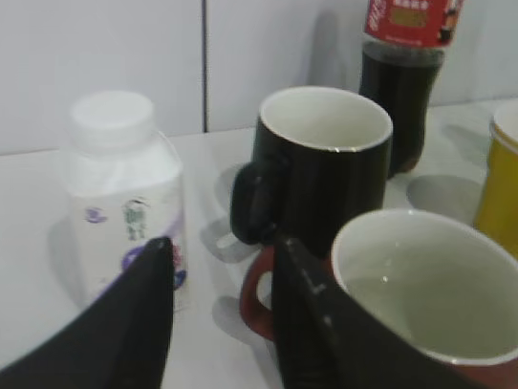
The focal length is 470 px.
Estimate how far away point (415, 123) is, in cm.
35.7
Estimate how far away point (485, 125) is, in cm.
47.0
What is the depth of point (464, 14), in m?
0.450
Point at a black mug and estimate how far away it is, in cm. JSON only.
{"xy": [317, 171], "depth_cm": 26.8}
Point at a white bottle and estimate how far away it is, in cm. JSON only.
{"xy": [123, 176], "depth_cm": 21.8}
